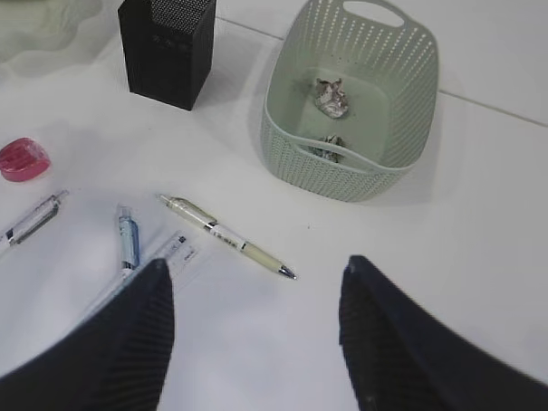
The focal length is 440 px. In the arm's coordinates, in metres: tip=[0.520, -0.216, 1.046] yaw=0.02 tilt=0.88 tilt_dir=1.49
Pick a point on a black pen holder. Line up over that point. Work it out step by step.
Black pen holder: pixel (168, 13)
Going straight down, the gripper lands at: (206, 351)
Offset right in the picture ≈ -0.053 m
Offset up in the picture ≈ 0.332 m
Picture right, in the arm's axes = (cos(yaw), sin(yaw)) = (cos(0.02), sin(0.02)) = (1.000, 0.020)
Picture up, in the arm's axes = (-sin(yaw), cos(yaw)) = (-0.020, 1.000)
Move = offset right × picture right + offset up × picture up = -0.053 × (1.000, 0.020) + 0.332 × (-0.020, 1.000) = (-0.060, 0.331) m
Target = tip + move = (0.520, -0.216) + (-0.060, 0.331) = (0.460, 0.115) m
Length of the move = √((-0.060)² + 0.331²) = 0.336 m
Lined up before moving (within 0.02 m)? 0.336 ≥ 0.02, so no
